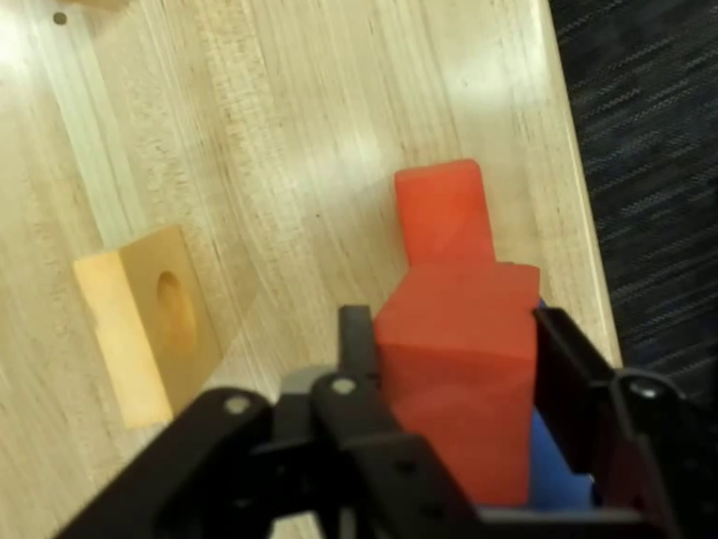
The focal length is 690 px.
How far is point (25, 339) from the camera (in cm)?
37.3
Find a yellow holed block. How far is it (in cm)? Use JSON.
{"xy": [138, 282], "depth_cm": 28.4}
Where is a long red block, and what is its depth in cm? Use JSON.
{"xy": [439, 189], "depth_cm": 29.0}
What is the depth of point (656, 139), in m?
1.245
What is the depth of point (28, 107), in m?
0.346
